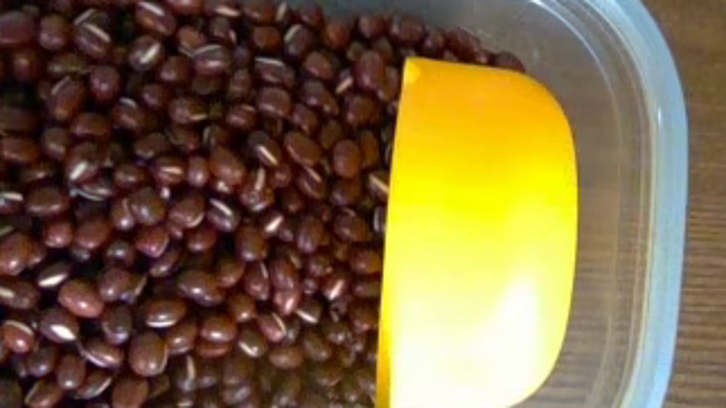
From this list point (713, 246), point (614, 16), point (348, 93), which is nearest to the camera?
point (614, 16)

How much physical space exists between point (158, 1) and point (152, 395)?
76mm

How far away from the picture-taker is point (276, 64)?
5.69 inches

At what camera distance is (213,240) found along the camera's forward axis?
0.475 feet

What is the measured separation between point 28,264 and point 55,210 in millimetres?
11

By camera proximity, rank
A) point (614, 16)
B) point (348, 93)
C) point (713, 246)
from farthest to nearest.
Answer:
point (713, 246)
point (348, 93)
point (614, 16)

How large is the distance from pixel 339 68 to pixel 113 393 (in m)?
0.08

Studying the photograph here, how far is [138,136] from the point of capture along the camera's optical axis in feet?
0.46

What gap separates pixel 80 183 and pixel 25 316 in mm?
26

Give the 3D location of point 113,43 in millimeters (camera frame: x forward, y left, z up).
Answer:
(136, 46, 30)

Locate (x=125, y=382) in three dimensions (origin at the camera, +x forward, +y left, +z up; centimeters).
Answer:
(14.1, 4.5, -3.3)

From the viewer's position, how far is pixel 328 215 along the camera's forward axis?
0.500ft

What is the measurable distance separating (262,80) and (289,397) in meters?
0.07

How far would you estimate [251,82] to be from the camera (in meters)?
0.14

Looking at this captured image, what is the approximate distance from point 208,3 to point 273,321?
64 mm

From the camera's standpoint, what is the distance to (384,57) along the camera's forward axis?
0.501 ft

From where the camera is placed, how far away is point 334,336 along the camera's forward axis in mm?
157

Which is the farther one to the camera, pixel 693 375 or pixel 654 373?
pixel 693 375

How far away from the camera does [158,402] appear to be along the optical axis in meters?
0.15

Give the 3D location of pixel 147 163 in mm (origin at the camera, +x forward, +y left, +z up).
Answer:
(139, 40, 8)

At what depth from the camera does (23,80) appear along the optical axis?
13.3 centimetres

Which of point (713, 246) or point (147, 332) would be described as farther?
point (713, 246)

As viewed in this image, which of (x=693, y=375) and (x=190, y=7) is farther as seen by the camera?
(x=693, y=375)
